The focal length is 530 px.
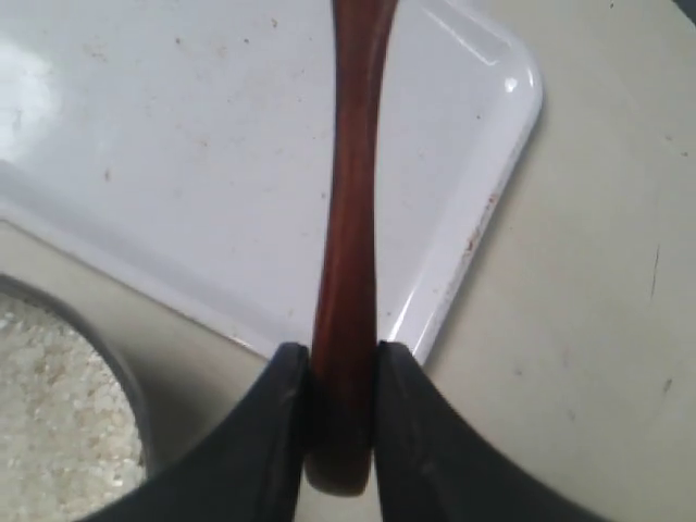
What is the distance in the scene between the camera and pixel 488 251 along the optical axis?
258 millimetres

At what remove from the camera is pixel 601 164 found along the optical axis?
281 mm

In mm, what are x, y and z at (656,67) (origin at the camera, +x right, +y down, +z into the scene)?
(171, -95, 298)

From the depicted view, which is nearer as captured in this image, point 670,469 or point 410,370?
point 410,370

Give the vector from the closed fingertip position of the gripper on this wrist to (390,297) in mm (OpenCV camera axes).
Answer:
(20, -6, 121)

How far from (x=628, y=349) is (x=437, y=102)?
0.15 meters

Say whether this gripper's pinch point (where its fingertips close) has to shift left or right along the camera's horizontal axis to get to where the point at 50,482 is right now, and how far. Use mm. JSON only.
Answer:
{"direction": "left", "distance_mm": 91}

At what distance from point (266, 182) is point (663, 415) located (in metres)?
0.23

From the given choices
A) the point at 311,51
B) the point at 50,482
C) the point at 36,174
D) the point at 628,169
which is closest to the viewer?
the point at 50,482

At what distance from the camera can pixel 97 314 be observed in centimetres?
21.2

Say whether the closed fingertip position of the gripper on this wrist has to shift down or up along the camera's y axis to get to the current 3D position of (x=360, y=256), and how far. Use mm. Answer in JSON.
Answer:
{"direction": "up", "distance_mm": 29}

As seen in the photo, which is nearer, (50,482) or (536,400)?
(50,482)

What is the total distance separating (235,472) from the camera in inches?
2.72

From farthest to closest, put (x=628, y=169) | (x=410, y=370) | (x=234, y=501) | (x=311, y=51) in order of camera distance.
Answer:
(x=628, y=169), (x=311, y=51), (x=410, y=370), (x=234, y=501)

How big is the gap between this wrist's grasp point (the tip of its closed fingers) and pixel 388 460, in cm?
2.8

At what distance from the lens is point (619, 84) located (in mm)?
291

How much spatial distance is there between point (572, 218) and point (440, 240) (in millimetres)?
75

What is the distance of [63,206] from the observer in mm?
215

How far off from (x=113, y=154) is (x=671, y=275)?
276mm

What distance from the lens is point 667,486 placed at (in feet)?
0.86

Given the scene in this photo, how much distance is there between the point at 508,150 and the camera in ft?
0.85

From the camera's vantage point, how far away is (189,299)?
0.22 metres

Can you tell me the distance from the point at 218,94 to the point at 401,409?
0.612 feet

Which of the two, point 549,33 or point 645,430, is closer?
point 645,430

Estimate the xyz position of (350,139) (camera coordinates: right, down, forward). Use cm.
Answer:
(0.1, -1.9, 10.4)

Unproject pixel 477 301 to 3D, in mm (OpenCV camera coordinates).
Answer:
(62, 29, 252)
